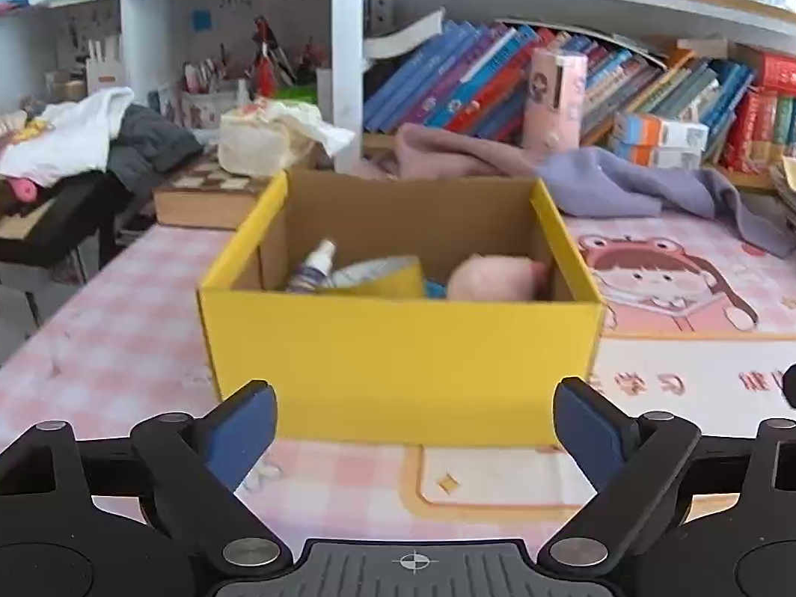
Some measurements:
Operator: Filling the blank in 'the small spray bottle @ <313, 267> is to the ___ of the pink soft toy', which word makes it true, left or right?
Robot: Left.
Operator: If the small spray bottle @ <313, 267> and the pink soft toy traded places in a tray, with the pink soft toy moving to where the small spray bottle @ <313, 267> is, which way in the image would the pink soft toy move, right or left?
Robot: Left.
